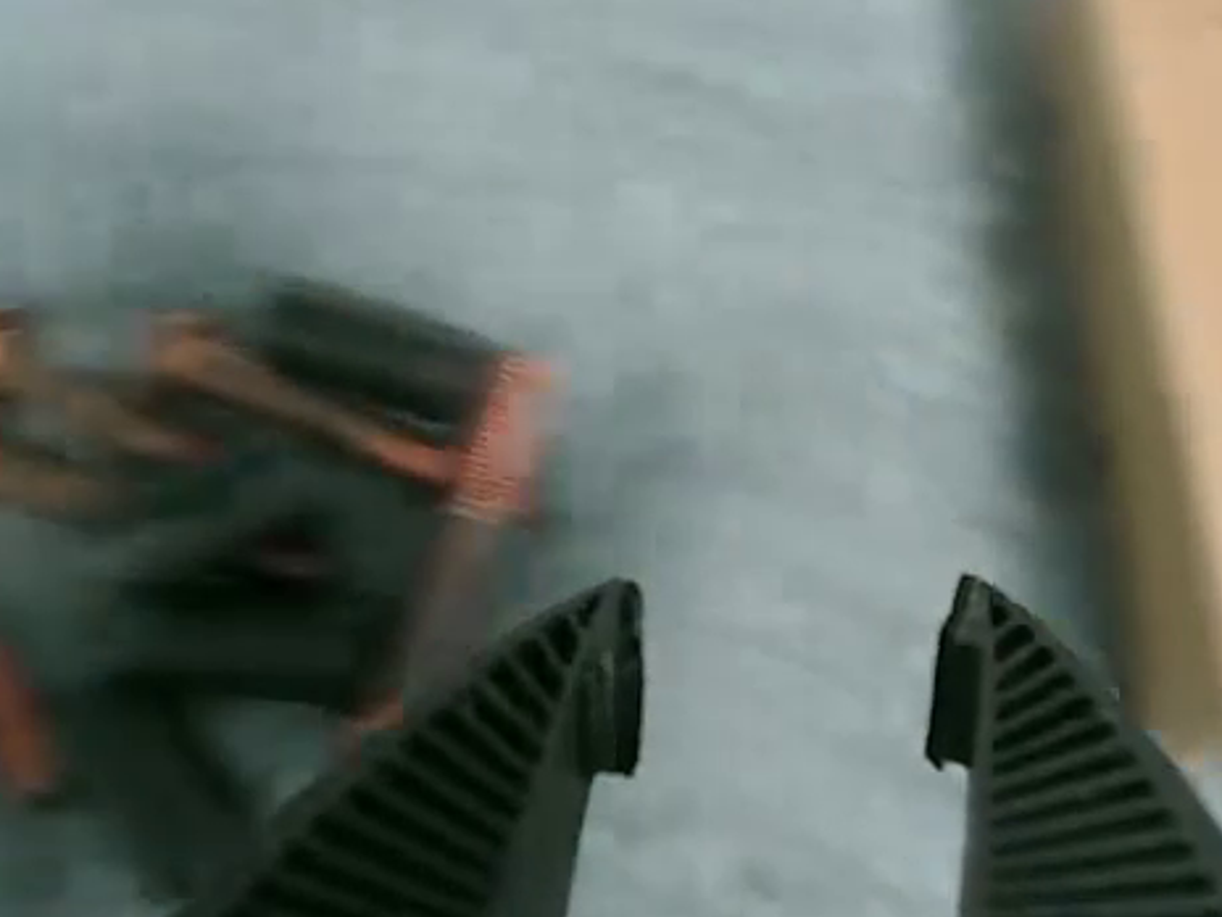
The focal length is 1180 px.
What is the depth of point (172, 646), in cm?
18.3
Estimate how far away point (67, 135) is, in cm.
22.7
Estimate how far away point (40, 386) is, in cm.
20.8
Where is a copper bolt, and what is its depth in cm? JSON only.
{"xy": [190, 351], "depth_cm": 20.3}
